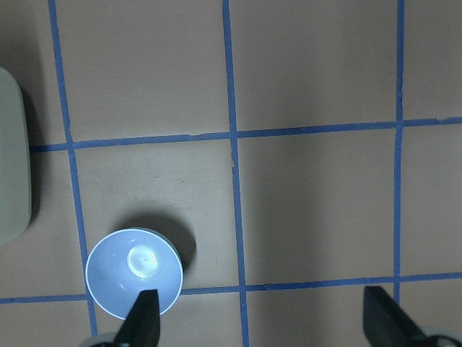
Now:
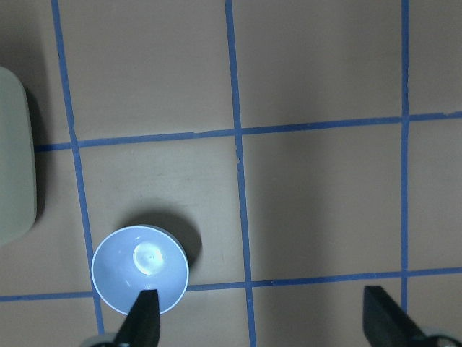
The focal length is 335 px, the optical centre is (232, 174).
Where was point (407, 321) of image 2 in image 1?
on the gripper
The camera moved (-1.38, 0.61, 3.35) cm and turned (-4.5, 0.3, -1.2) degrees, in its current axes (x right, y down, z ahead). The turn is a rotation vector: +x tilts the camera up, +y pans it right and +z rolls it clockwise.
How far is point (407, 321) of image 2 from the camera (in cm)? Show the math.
Same point in image 1: it moves with the camera, so can't triangulate
Estimated depth ≈ 11.5 cm
